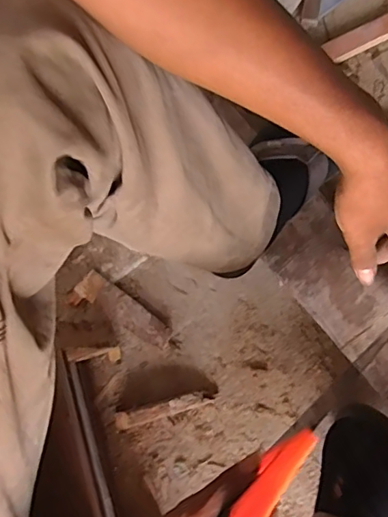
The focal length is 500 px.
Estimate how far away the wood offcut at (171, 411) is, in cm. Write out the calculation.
Edge pixels: (114, 424), (215, 397)
Real size ≈ 14.2 cm
Apparent size = √((215 - 114)² + (424 - 397)²) = 105 px
Distance = focal length × real size / apparent size = 500 × 14.2 / 105 = 67.6 cm
